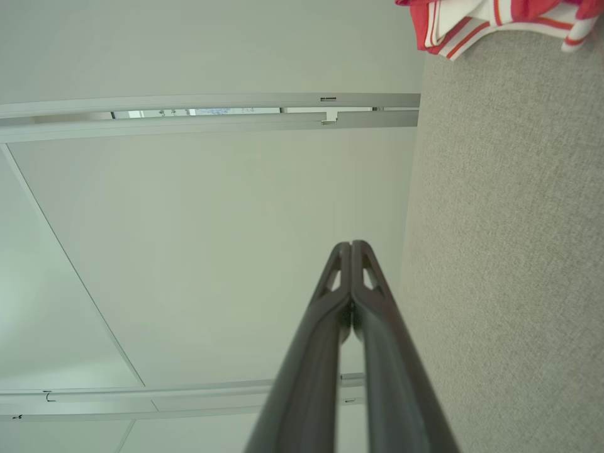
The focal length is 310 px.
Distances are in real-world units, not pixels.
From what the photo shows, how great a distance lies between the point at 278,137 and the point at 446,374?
603mm

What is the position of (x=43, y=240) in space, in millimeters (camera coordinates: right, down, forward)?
(-723, 38, 947)

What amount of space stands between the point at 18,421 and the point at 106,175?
1338mm

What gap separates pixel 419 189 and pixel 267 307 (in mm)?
764

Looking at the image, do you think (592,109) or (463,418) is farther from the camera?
(463,418)

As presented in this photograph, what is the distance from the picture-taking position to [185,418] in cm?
140.3

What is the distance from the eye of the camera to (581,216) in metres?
0.138

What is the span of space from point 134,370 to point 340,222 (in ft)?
3.342

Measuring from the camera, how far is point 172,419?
4.611ft

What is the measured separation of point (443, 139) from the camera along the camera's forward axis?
0.981 feet

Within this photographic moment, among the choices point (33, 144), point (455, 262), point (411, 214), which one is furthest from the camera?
point (33, 144)

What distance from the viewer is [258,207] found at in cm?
84.5

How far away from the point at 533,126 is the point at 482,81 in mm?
71

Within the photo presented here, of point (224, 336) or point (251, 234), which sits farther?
point (224, 336)

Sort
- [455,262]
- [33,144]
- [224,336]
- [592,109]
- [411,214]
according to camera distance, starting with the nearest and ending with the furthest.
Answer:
[592,109], [455,262], [411,214], [33,144], [224,336]

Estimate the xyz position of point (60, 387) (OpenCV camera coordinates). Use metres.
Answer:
(-0.979, 0.653, 1.348)

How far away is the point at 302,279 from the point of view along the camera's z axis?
966mm

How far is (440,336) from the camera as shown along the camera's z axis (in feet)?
1.081

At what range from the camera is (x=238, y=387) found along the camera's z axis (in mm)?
1272

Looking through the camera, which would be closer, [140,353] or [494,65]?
[494,65]

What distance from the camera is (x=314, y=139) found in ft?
2.435

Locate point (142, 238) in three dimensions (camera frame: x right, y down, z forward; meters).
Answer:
(-0.439, 0.034, 0.922)

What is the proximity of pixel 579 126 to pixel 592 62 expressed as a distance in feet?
0.096
